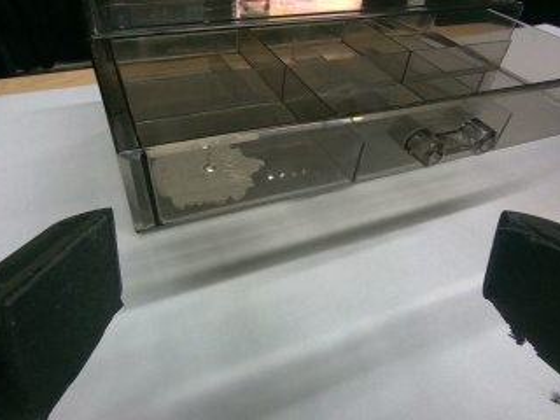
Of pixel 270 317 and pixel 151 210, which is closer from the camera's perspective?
pixel 151 210

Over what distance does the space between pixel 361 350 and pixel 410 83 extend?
0.155 m

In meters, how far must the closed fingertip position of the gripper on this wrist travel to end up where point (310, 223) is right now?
0.113

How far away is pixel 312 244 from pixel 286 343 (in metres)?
0.063

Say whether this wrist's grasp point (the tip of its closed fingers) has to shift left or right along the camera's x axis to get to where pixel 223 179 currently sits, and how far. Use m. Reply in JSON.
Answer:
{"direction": "left", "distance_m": 0.023}

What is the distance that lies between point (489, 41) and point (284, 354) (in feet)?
0.701

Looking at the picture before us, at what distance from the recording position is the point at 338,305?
0.603ft

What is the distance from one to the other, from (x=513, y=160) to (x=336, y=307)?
20.4 cm

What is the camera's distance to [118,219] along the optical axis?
22.0 centimetres

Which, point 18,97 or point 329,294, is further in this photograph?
point 18,97

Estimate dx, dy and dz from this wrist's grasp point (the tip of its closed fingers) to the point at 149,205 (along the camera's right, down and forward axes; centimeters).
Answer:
(-4.5, -0.9, 0.0)

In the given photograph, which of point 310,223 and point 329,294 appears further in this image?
point 310,223

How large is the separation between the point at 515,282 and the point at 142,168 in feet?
0.306

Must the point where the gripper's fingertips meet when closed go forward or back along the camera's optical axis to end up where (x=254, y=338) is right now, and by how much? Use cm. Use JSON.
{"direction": "forward", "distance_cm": 5.4}

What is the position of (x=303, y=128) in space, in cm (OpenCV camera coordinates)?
(0.7, -2.6, 12.1)

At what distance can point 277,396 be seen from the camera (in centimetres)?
15.0

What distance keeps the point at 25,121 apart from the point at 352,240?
0.274 meters

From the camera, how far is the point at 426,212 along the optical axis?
24.0cm

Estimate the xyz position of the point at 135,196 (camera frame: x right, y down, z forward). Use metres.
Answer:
(-0.042, -0.004, 0.110)

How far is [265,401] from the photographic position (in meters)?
0.148

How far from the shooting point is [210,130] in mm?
172

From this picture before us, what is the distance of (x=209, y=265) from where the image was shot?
198 mm

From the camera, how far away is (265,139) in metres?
0.117

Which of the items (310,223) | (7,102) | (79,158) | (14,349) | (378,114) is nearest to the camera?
(14,349)

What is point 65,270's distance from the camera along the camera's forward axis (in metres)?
0.060

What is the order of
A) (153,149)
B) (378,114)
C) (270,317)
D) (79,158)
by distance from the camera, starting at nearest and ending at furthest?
(153,149)
(378,114)
(270,317)
(79,158)

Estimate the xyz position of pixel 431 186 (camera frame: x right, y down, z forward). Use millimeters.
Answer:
(103, -16, 261)
